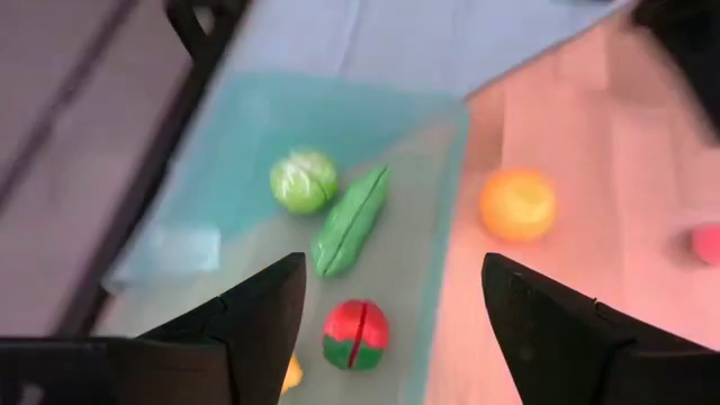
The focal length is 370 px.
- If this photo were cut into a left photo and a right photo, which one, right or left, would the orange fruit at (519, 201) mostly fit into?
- right
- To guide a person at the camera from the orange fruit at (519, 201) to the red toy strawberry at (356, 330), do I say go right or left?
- left
